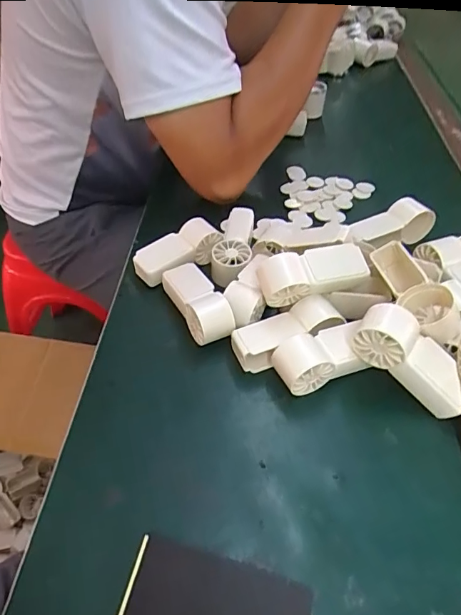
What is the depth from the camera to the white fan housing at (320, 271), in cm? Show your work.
Edges: (259, 286), (364, 255)
Real size across the view: about 9.5 cm
Size in the image = sqrt((364 - 259)^2 + (286 - 255)^2) = 109 px
Focal length: about 460 px
Depth = focal length * real size / size in the image = 460 * 9.5 / 109 = 40.1 cm
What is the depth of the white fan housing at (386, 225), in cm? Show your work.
Edges: (354, 241), (424, 205)
Real size across the view: about 8.6 cm
Size in the image = sqrt((424 - 354)^2 + (241 - 205)^2) = 79 px
Depth = focal length * real size / size in the image = 460 * 8.6 / 79 = 50.1 cm
